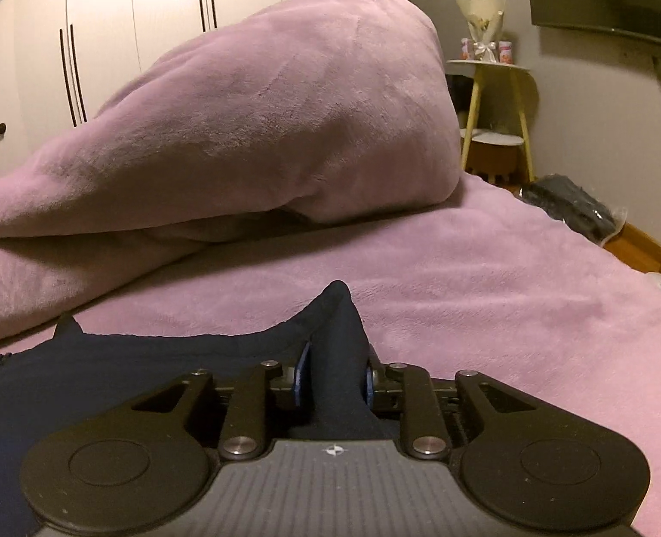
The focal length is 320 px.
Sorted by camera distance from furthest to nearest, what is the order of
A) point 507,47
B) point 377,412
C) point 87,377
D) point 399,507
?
1. point 507,47
2. point 87,377
3. point 377,412
4. point 399,507

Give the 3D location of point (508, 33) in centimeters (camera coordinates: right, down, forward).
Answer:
(100.6, -134.9, 122.9)

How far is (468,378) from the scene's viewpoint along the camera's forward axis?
83 mm

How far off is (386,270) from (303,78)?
0.144 meters

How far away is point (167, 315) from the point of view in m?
0.203

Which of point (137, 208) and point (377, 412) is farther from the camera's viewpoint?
point (137, 208)

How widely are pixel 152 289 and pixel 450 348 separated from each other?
0.225m

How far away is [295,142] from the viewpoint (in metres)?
0.205

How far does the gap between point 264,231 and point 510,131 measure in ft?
6.093

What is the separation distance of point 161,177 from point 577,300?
29.3cm

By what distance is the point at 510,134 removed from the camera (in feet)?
5.081

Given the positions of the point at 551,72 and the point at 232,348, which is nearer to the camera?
the point at 232,348

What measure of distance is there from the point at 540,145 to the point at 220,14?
1889mm

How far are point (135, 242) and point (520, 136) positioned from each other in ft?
6.287

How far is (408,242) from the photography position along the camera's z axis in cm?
23.1

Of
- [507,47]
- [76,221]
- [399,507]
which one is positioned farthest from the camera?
[507,47]

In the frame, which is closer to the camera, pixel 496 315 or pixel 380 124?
pixel 496 315

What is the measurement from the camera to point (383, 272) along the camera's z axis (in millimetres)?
208

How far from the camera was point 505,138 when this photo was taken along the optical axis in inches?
58.04

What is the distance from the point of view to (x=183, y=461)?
4.7 centimetres

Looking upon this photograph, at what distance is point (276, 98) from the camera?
0.624 ft

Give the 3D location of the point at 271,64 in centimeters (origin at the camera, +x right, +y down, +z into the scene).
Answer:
(-4.2, -14.2, 18.8)

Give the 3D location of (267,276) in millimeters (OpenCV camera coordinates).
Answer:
(-44, 6, 223)
